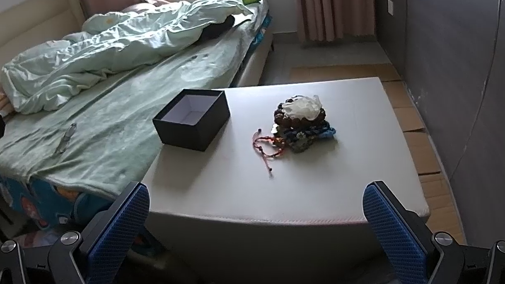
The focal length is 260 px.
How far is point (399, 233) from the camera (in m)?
0.071
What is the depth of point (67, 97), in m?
0.834
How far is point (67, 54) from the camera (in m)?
1.119
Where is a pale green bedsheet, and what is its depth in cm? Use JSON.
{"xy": [114, 144], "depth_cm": 51.4}
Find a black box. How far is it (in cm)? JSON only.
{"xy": [176, 129], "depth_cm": 43.6}
